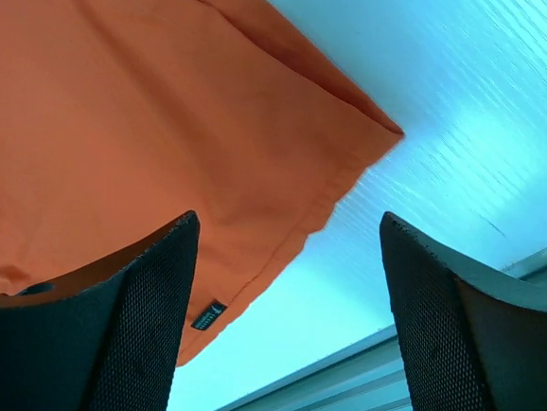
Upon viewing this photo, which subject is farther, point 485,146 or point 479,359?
point 485,146

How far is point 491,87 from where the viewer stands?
16.9cm

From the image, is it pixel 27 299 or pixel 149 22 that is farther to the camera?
pixel 149 22

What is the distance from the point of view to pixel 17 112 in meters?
0.26

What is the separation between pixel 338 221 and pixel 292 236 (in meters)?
0.03

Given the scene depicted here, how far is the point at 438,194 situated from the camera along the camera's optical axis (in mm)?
201

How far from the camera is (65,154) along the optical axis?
267 mm

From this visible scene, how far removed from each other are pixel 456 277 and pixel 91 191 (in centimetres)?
26.4

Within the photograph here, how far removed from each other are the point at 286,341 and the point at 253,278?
0.07 metres

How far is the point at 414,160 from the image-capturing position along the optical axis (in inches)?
7.76

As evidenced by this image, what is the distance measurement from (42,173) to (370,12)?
25.5 centimetres

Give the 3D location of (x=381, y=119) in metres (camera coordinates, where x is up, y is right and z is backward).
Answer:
(0.044, 0.056, -0.189)

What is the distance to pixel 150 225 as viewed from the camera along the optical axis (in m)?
0.28

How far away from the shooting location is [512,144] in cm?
17.7

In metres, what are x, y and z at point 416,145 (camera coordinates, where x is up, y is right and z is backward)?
(0.032, 0.076, -0.193)

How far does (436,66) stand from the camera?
173 millimetres

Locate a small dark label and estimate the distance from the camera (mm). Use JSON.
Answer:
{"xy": [207, 315], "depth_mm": 306}

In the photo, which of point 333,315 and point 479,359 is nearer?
point 479,359
